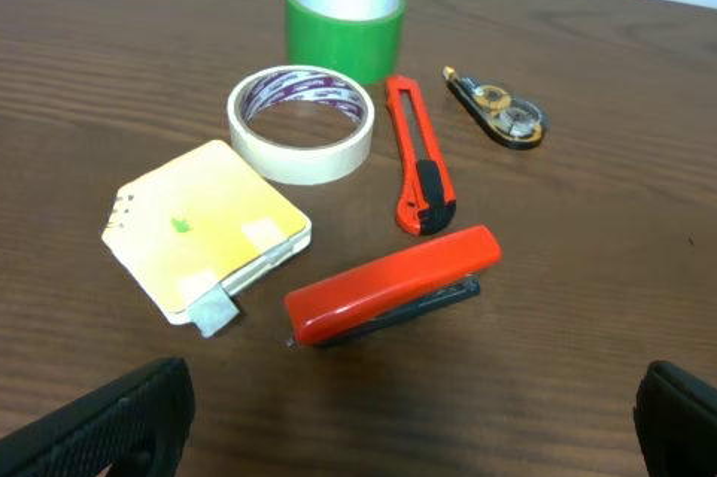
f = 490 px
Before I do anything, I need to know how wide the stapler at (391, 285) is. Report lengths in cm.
3.2 cm
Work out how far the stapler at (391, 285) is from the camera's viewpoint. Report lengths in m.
0.233 m
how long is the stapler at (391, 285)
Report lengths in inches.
4.2 in
